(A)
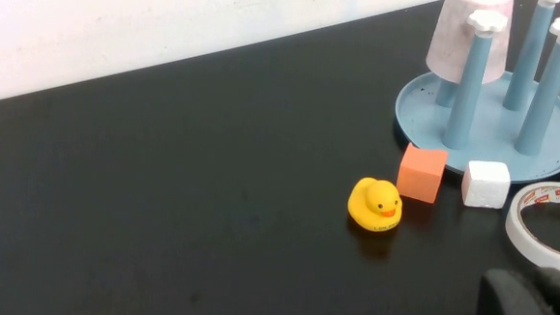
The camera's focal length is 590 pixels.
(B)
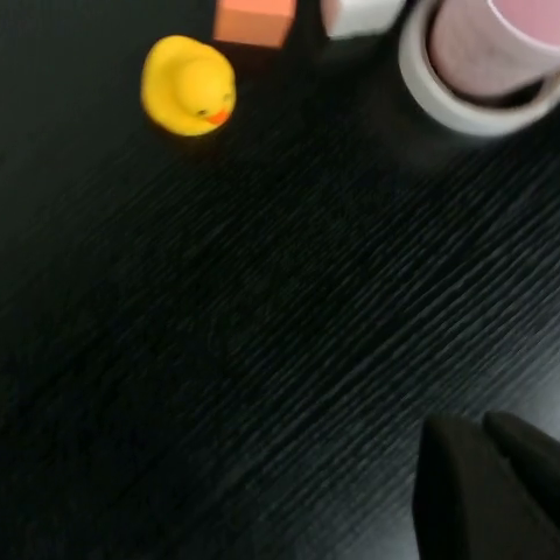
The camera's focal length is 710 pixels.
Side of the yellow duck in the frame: left.
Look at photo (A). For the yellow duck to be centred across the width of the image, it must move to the left.
